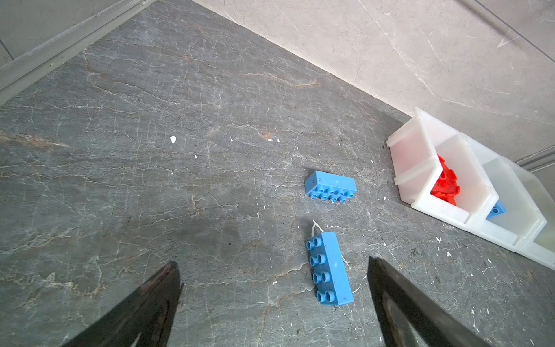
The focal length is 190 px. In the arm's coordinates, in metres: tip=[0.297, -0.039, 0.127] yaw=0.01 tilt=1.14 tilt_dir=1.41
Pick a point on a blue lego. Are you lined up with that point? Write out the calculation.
Blue lego: at (330, 278)
Where the gripper would land if lowered straight down: (231, 297)
Offset right in the image: about 0.093 m
Offset up in the image: about 0.015 m
Image right, in the arm's axes = (cos(yaw), sin(yaw)) = (cos(0.01), sin(0.01)) = (1.000, 0.010)
Image up, in the arm's axes = (-sin(yaw), cos(yaw)) = (-0.010, 1.000)
Move = offset right * image right + offset up * image up = 0.093 * (1.000, 0.010) + 0.015 * (-0.010, 1.000) = (0.093, 0.016) m
New position = tip + move = (0.297, -0.039) + (0.093, 0.016) = (0.390, -0.023) m
Length of the move = sqrt(0.093^2 + 0.016^2) = 0.094 m
Lined up (within 0.02 m)? 0.094 >= 0.02, so no
